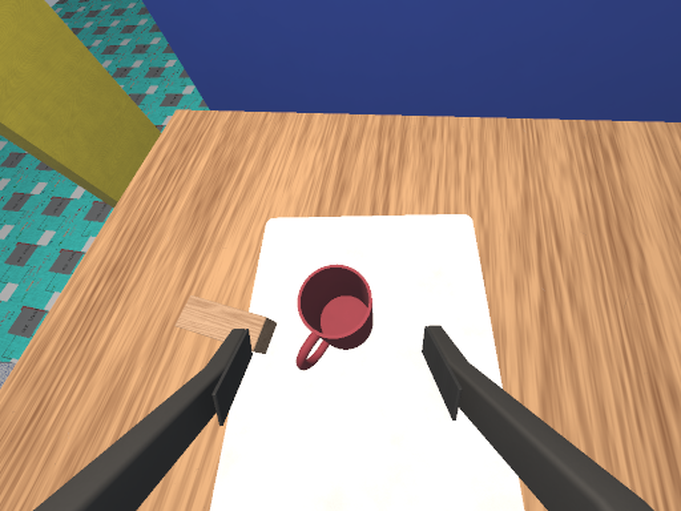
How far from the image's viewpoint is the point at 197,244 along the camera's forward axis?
42.5 centimetres

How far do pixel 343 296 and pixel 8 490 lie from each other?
1.496 ft

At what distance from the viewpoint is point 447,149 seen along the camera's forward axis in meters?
0.444

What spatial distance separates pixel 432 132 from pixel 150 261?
20.46 inches

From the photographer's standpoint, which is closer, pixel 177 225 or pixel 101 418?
pixel 101 418

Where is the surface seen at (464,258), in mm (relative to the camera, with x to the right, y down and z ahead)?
(170, 5, 359)

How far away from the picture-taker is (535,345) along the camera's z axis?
30.8cm

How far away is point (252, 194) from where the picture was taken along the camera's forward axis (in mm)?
454

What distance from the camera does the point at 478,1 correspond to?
40.7 centimetres

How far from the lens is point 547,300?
0.327 m

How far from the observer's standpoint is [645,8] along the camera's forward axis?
1.245ft

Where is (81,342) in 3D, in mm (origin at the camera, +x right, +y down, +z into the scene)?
(-371, 125, 378)

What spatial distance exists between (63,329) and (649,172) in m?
0.889

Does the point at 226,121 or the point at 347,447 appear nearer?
the point at 347,447

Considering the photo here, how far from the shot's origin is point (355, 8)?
17.45 inches

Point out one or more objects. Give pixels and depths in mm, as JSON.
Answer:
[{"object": "mug", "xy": [334, 312], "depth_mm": 346}, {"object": "block", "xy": [224, 321], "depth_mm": 321}]

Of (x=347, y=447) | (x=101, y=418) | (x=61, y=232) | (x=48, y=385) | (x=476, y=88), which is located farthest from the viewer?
(x=61, y=232)

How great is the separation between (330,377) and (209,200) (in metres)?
0.356
